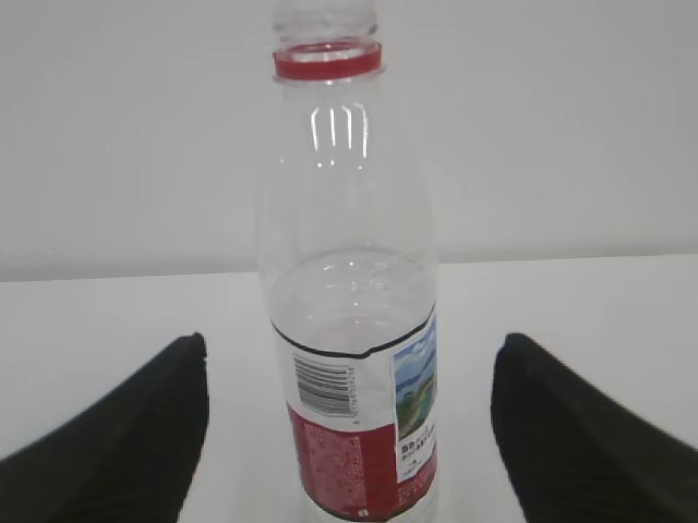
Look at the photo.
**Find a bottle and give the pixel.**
(356, 360)

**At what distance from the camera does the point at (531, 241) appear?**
44.1cm

